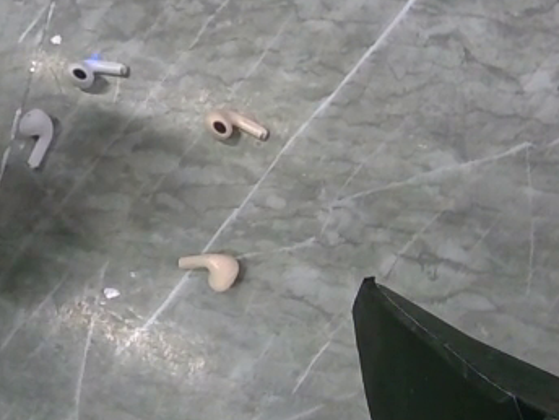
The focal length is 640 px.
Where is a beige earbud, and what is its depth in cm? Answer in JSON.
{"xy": [223, 267], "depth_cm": 31.1}
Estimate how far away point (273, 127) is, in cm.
32.0
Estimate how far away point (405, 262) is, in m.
0.30
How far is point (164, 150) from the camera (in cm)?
33.4
